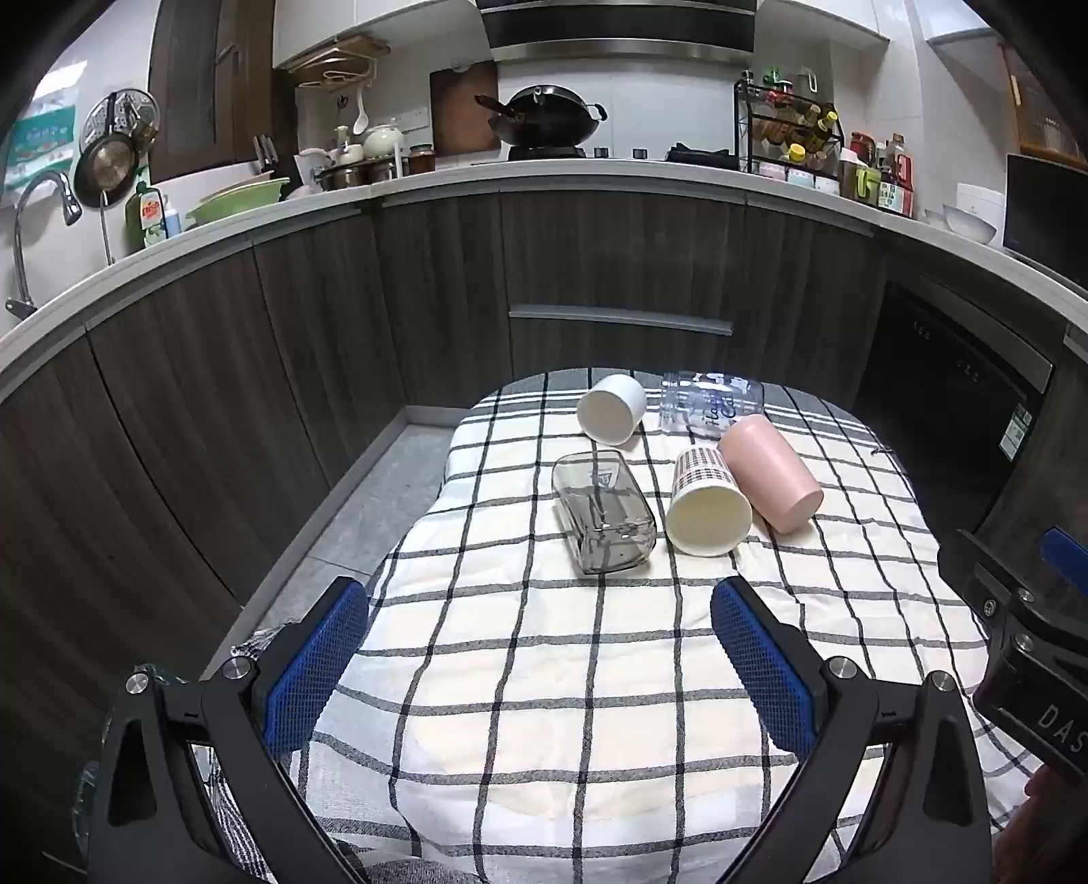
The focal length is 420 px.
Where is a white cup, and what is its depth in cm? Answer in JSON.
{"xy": [610, 413], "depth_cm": 44.9}
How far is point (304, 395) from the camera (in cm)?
87.9
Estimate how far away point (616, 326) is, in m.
1.036
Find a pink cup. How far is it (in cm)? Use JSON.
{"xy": [765, 464], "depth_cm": 34.9}
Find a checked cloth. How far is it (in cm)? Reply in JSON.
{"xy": [523, 719], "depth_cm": 23.3}
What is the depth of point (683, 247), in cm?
86.9
